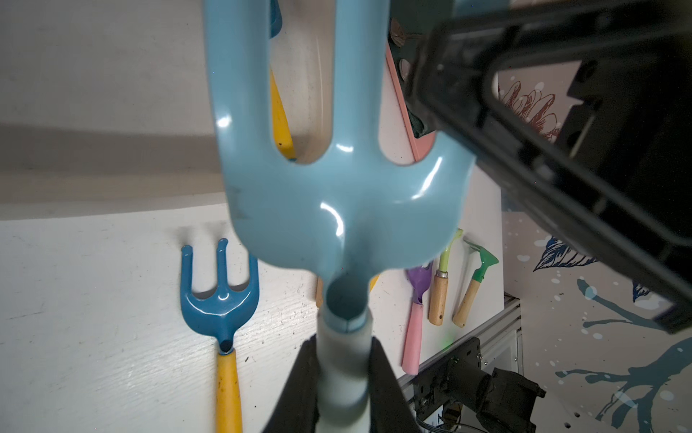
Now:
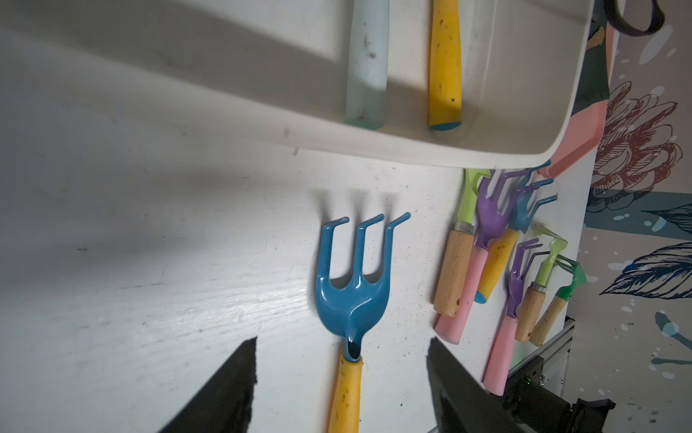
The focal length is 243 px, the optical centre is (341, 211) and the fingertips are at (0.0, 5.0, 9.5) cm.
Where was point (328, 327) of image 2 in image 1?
[196, 330]
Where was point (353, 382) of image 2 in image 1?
[227, 370]
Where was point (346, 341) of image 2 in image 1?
[218, 339]
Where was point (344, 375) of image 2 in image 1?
[218, 366]
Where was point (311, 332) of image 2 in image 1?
[186, 336]
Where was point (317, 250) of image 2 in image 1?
[180, 272]
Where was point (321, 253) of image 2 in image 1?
[183, 274]
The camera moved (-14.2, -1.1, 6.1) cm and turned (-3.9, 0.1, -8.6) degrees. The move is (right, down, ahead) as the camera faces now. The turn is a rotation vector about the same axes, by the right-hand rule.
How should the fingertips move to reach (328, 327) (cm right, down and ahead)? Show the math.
In image 1: (196, 330)
Lens distortion: small
Without the rotation = (196, 330) rotated by (3.9, -0.1, 8.6) degrees = (185, 288)
Shift in x = 185 - 328 = -143 px
Pixels from centre = 185 - 341 = -156 px
Depth = (focal length · move right - pixels from centre · move ahead) / shift = (243 · (-14.2) - (-156) · 6.1) / (-143) = (-3450.6 - (-951.6)) / (-143) = -2499 / (-143) = 17.5 cm
Right of the camera ≈ -1.0 cm
Down from the camera ≈ 7.8 cm
From the fingertips = (right, down, depth) - fingertips = (-1.0, 7.8, 17.5) - (0.0, 5.0, 9.5) = (-1.0, 2.8, 8.0) cm
Would closing now pinch that exact spot? no
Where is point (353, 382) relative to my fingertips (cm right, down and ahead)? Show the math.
In image 1: (227, 370)
Lens distortion: small
Without the rotation = (227, 370) rotated by (3.9, -0.1, 8.6) degrees = (210, 330)
Shift in x = 210 - 353 = -143 px
Pixels from centre = 210 - 341 = -131 px
Depth = (focal length · move right - pixels from centre · move ahead) / shift = (243 · (-14.2) - (-131) · 6.1) / (-143) = (-3450.6 - (-799.1)) / (-143) = -2651.5 / (-143) = 18.5 cm
Right of the camera ≈ 0.9 cm
Down from the camera ≈ 12.2 cm
From the fingertips = (right, down, depth) - fingertips = (0.9, 12.2, 18.5) - (0.0, 5.0, 9.5) = (0.9, 7.2, 9.0) cm
Would closing now pinch that exact spot? no
